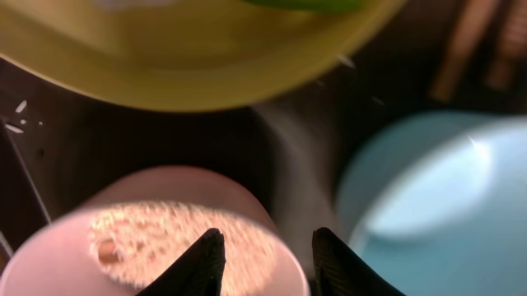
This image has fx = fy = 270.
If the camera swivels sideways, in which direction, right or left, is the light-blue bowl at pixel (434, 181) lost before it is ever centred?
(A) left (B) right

A

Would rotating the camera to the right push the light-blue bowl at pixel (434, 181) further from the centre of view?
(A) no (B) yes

A

